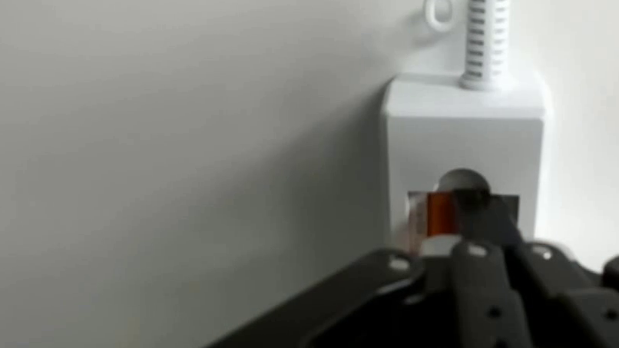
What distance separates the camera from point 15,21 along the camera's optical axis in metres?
0.226

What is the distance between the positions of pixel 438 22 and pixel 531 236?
2.98 inches

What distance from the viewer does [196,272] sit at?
26.1cm

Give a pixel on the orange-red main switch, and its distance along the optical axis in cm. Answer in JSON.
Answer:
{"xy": [440, 213], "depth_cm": 16.8}

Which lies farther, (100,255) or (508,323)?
(100,255)

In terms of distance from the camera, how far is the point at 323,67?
0.665ft

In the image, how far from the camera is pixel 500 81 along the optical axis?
173 mm

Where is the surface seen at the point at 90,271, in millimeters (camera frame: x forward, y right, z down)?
(275, -100, 45)

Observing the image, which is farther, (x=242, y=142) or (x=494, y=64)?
(x=242, y=142)

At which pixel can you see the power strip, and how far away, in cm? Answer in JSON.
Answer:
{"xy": [465, 145], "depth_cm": 15.9}

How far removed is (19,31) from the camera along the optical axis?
0.228m

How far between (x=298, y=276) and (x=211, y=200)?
1.93 inches

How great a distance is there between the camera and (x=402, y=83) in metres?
0.185

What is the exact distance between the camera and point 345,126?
21.1 centimetres

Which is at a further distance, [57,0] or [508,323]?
[57,0]

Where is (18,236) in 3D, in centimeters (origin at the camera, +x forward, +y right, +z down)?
(27.6, -13.2, 2.8)

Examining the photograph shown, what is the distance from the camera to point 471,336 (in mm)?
89

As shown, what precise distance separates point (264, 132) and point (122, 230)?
0.086 metres

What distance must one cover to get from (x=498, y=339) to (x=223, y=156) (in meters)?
0.160
